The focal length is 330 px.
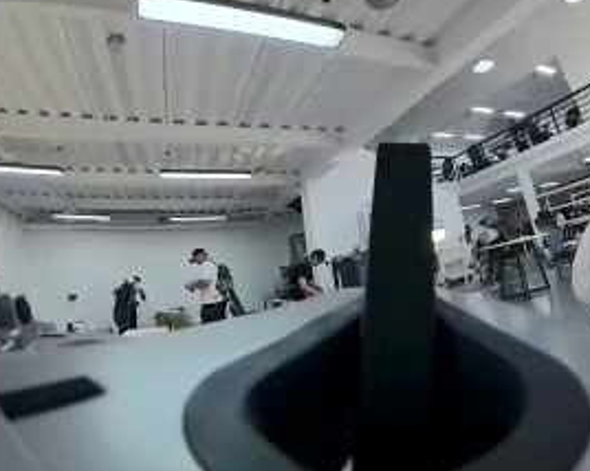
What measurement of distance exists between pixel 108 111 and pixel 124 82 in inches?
24.69

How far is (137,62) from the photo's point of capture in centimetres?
247.8

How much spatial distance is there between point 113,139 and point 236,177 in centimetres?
168.7

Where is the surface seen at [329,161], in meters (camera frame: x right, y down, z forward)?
(0.459, -1.022, 4.657)

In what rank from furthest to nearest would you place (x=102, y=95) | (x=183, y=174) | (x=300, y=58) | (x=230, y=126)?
(x=183, y=174) > (x=230, y=126) > (x=102, y=95) > (x=300, y=58)

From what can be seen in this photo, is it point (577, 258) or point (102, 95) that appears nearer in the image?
point (577, 258)

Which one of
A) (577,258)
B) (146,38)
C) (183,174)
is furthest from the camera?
(183,174)

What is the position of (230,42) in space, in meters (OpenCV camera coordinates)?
(-0.563, -1.389, 2.278)

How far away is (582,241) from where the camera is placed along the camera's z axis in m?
1.817

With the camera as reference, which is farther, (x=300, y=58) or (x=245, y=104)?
(x=245, y=104)

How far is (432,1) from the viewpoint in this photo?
1794 mm

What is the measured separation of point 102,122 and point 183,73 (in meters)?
1.329

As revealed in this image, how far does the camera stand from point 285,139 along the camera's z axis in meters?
3.929

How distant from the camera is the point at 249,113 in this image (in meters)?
3.469

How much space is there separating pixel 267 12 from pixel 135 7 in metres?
0.866

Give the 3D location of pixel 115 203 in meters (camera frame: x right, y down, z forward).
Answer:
(-3.033, -0.393, 5.710)

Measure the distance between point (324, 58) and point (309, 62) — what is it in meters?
0.142

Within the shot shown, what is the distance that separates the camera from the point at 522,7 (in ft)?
4.872

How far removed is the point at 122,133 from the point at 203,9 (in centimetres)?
235.8

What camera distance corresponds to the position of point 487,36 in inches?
72.36

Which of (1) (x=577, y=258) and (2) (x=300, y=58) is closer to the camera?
(1) (x=577, y=258)

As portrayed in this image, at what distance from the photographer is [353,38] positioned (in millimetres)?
2122

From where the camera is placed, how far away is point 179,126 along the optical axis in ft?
11.814
